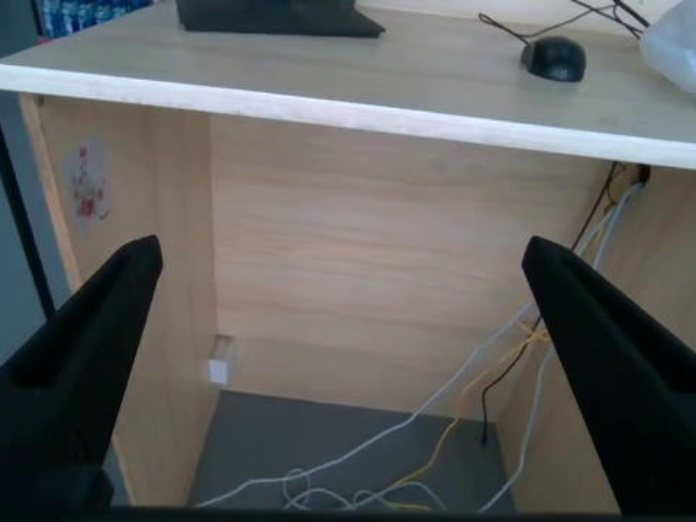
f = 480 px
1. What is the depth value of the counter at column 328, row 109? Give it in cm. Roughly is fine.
28 cm
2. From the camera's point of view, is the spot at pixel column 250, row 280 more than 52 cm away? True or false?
true
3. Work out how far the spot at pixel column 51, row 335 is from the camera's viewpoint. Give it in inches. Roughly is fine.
3 in
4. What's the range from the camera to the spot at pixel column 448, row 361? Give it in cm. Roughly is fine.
117 cm
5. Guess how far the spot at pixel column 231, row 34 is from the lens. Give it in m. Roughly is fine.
0.44 m
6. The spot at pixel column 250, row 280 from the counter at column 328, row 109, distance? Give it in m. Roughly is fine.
0.79 m
